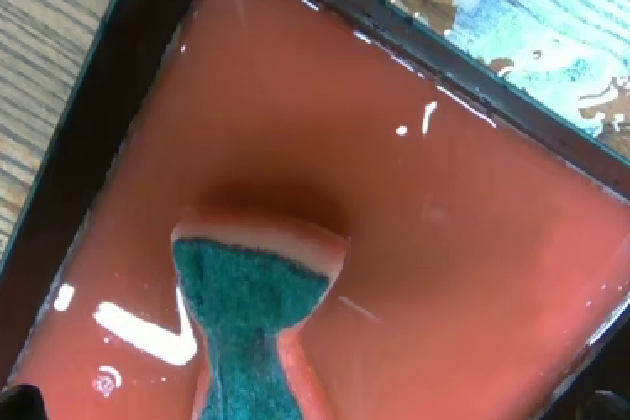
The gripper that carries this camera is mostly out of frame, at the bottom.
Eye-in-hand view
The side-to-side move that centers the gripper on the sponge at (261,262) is 14 mm left.
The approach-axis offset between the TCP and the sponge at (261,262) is 68 mm.
